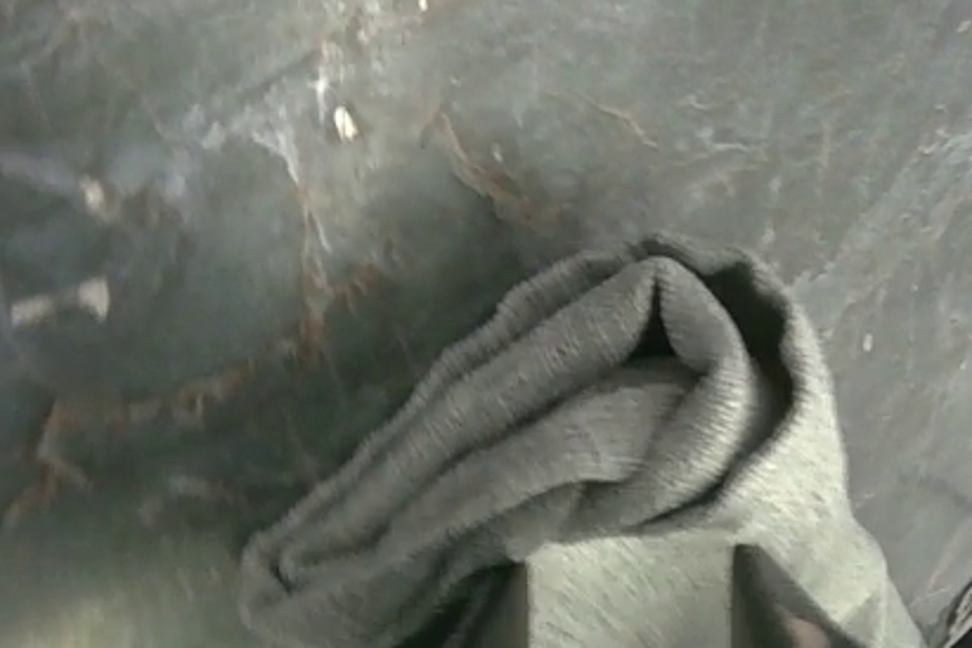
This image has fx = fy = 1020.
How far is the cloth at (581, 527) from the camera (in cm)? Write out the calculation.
Physical size ≈ 8.6 cm
Edges: (276, 636), (837, 436)
Size in the image = √((837 - 276)² + (636 - 436)²) = 596 px
Depth = focal length · physical size / size in the image = 1020 · 8.6 / 596 = 14.7 cm
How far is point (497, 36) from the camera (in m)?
0.120
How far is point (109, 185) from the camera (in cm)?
9.4
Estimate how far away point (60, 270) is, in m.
0.094
